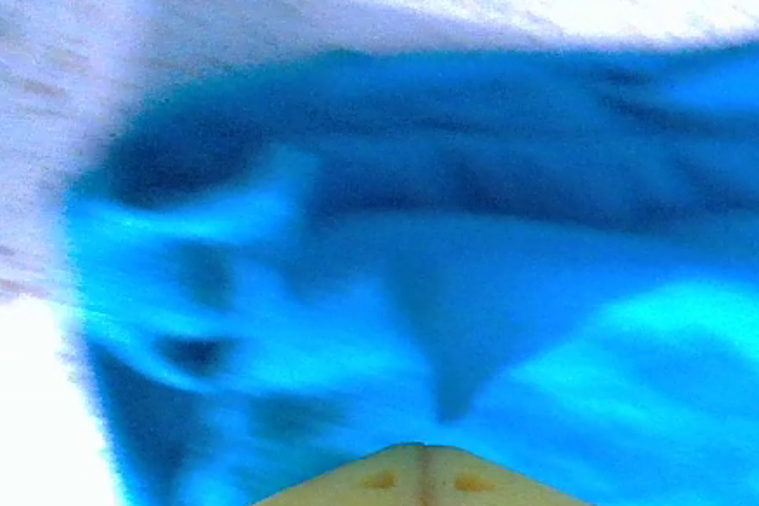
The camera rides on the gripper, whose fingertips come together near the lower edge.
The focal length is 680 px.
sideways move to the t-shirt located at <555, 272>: 19 mm right
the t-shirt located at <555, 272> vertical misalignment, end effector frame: 23 mm up
